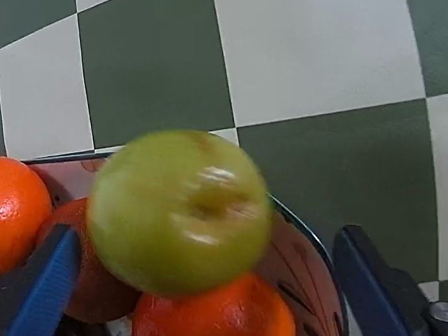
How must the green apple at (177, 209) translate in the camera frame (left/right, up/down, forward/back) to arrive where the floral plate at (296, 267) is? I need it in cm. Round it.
right 4 centimeters; down 3 centimeters; forward 4 centimeters

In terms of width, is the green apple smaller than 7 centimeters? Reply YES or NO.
YES

